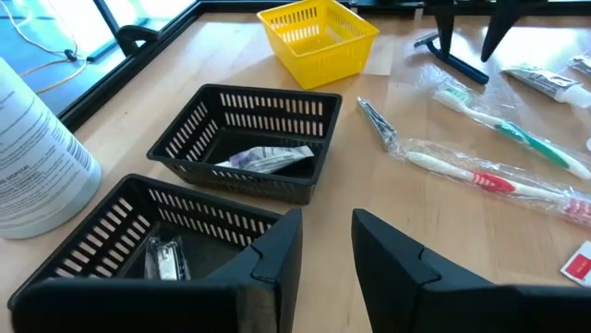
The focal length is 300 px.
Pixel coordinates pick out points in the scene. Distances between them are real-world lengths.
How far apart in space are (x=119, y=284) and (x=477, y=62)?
466mm

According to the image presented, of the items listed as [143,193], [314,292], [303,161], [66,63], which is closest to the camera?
[314,292]

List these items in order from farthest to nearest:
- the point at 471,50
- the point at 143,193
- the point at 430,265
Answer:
the point at 471,50, the point at 143,193, the point at 430,265

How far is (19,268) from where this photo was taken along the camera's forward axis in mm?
261

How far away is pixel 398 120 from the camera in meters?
0.334

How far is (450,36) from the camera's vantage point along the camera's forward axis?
34.9 cm

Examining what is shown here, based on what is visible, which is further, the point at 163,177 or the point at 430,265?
the point at 163,177

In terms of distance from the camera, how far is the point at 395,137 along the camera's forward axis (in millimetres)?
310

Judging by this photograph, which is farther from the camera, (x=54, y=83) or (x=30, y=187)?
(x=54, y=83)

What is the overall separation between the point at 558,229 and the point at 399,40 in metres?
0.331

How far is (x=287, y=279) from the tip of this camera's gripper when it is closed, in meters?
0.041

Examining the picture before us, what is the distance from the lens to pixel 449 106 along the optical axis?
0.339m

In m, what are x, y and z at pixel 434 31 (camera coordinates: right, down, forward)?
(0.209, -0.212, 0.456)

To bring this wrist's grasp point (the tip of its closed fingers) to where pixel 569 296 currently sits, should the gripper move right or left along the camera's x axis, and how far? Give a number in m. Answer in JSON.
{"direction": "right", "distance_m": 0.022}

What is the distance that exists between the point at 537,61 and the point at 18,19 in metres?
4.582

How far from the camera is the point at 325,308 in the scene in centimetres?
21.4

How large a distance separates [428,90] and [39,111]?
400 mm

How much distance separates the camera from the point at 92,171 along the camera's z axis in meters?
0.308

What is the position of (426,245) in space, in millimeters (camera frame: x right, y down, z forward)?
(101, 60, 236)

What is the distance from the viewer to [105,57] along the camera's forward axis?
241.1cm

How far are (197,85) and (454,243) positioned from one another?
0.376 m

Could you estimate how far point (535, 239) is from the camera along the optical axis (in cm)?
22.9

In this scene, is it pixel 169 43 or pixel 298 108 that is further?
pixel 169 43

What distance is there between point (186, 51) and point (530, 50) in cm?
51.1

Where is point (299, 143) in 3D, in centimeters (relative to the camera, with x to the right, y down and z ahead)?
(0.1, -2.8, 32.4)

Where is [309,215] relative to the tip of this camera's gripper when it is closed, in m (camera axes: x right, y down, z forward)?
(0.000, 0.021, 0.156)

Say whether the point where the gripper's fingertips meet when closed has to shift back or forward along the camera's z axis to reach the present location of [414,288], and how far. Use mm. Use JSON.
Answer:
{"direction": "back", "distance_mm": 50}
